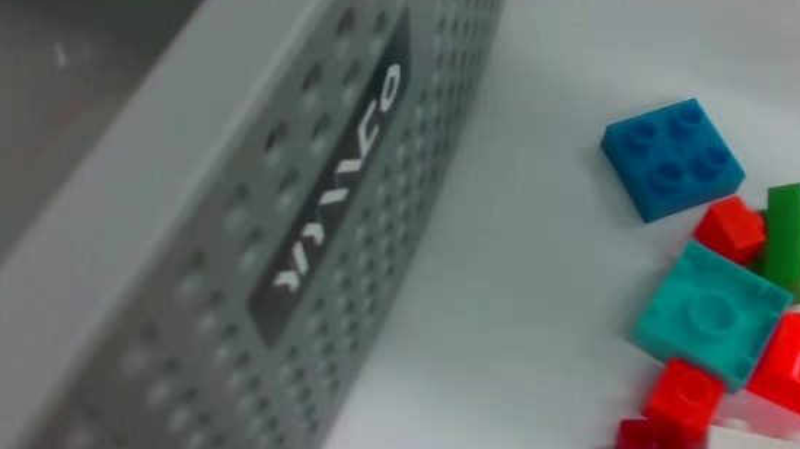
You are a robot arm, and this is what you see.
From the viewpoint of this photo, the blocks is twenty-four centimetres away.
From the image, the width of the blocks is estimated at three centimetres.
